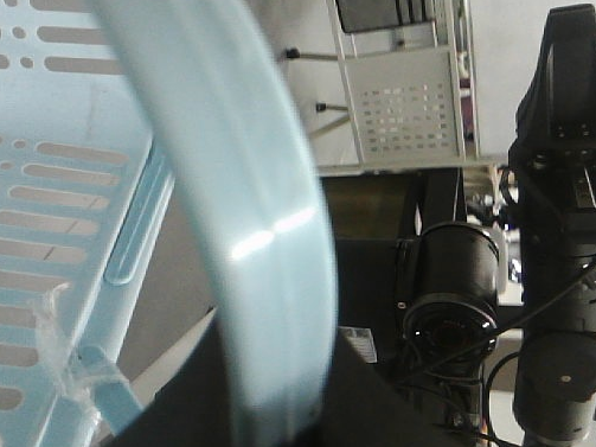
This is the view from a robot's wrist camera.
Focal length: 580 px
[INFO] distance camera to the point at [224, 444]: 6.9 centimetres
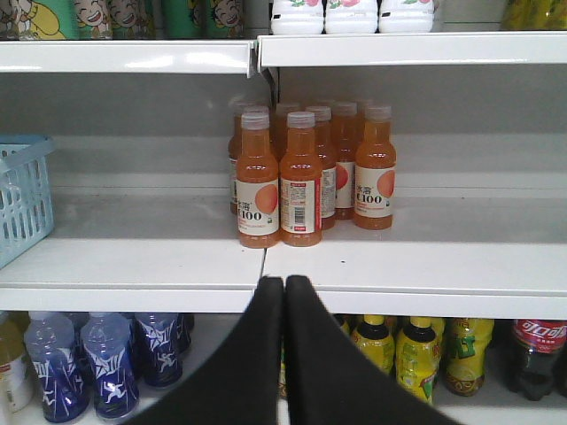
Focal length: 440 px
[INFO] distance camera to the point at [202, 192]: 87.6 centimetres
